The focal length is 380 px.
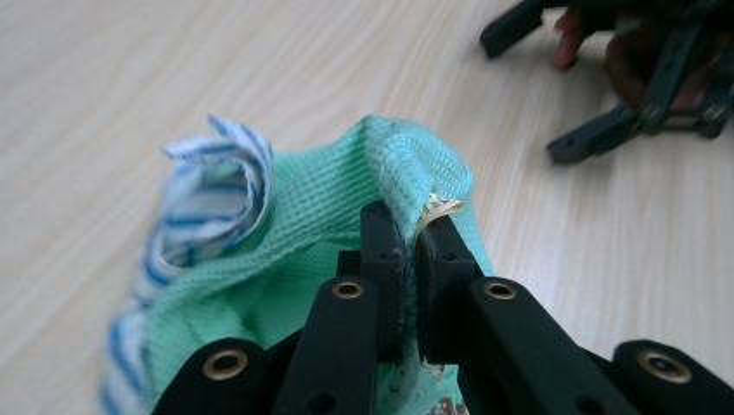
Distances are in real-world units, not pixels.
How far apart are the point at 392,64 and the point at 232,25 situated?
0.107m

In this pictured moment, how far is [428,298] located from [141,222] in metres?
0.144

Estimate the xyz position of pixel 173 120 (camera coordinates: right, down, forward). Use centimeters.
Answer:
(-10.2, -4.6, 19.7)

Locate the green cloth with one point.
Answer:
(407, 163)

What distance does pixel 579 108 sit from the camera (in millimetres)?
245

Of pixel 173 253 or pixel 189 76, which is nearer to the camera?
pixel 173 253

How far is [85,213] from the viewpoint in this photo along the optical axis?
16.4 centimetres

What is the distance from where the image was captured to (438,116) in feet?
0.736

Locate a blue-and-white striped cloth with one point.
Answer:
(208,189)

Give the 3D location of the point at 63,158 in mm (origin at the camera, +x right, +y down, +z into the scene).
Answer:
(-145, -24, 177)

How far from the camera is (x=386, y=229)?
0.089 metres

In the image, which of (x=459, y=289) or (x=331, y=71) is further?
(x=331, y=71)

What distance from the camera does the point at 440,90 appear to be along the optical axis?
237 mm

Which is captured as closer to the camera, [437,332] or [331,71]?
[437,332]

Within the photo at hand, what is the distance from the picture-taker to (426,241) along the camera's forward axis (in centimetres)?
8.4

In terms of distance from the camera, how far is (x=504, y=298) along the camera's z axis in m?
0.069

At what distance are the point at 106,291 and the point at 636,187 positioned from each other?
27.1cm

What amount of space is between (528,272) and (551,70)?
0.530ft

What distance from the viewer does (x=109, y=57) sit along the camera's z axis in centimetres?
21.5
